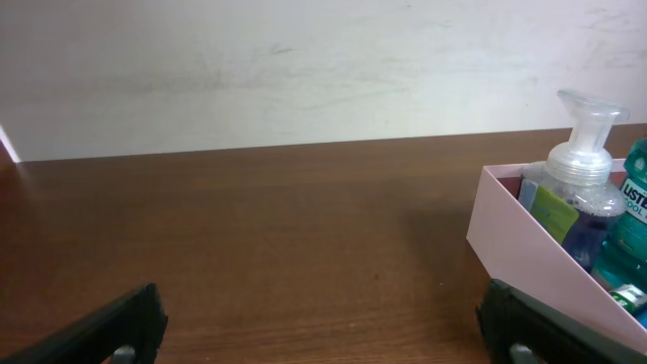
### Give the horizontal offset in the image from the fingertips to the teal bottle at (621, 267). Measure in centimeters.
Estimate: 26.6 centimeters right.

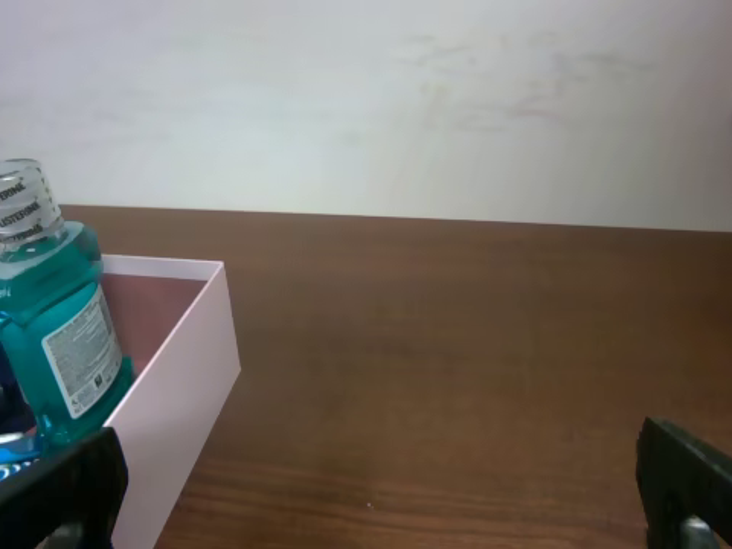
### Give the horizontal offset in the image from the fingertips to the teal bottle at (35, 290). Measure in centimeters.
Estimate: 16.0 centimeters left.

